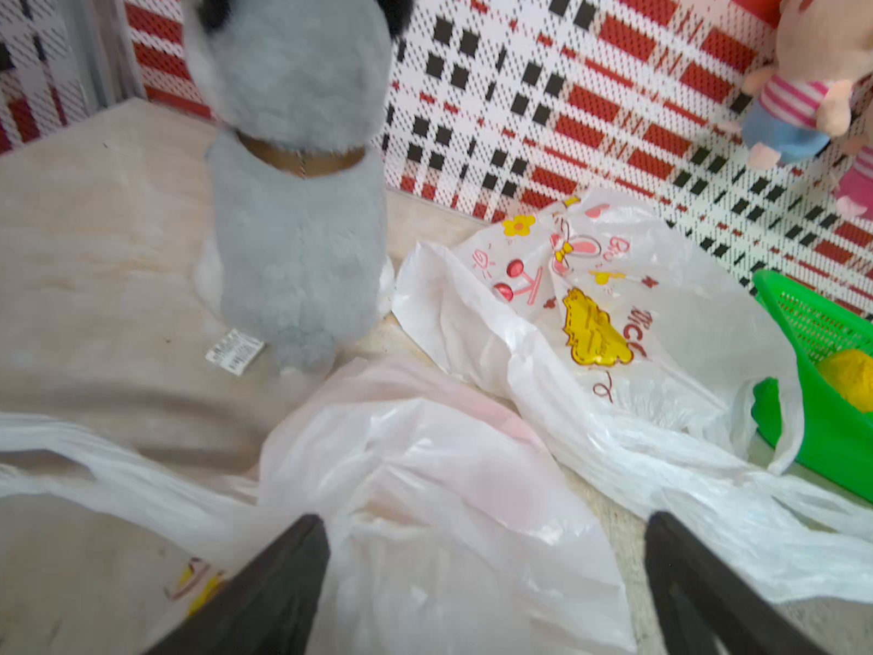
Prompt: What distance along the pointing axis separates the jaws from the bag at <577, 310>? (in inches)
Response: 10.4

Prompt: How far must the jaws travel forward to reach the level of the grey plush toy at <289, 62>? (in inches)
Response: 5.9

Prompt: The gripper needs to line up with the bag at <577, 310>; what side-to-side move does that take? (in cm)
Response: right by 9.4

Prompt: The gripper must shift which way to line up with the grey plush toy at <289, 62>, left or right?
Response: left

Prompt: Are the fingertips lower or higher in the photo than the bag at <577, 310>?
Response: lower

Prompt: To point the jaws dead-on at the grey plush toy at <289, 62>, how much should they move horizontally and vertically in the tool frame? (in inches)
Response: left by 3.7; up by 4.5

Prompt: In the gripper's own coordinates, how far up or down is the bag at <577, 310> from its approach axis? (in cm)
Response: down by 6.4

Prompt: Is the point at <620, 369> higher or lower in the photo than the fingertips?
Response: higher

